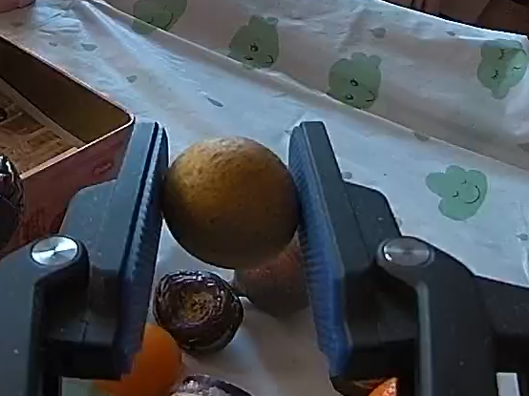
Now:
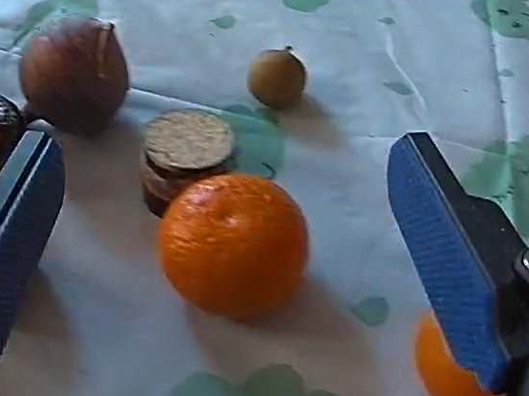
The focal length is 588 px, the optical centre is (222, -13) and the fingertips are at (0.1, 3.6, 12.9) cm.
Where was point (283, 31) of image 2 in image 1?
[438, 237]
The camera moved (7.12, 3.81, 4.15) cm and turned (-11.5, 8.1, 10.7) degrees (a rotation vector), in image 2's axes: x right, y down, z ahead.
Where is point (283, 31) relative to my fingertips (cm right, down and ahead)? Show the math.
In image 1: (438, 237)
Lens distortion: too large to triangulate
Depth ≈ 30.5 cm
Right of the camera = (x - centre x) × depth / focal length = (283 - 222) × 30.5 / 588 = 3.2 cm
Down from the camera = (y - centre y) × depth / focal length = (31 - (-13)) × 30.5 / 588 = 2.3 cm
From the fingertips = (right, down, depth) - fingertips = (3.2, 2.3, 30.5) - (0.1, 3.6, 12.9) = (3.1, -1.3, 17.6) cm
Between the fingers? no
